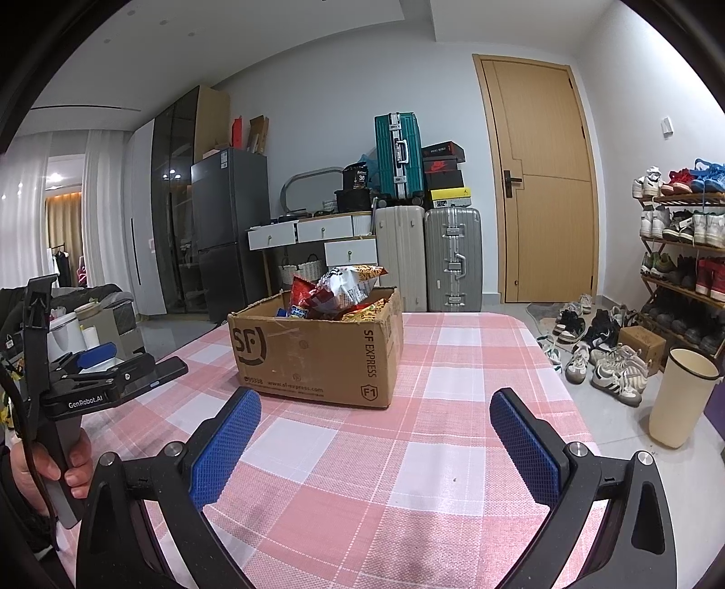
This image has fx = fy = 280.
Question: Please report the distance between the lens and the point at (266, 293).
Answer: It's roughly 2.24 metres from the lens.

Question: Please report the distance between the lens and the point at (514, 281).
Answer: It's roughly 2.06 metres from the lens.

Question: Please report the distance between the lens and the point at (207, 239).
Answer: It's roughly 1.99 metres from the lens.

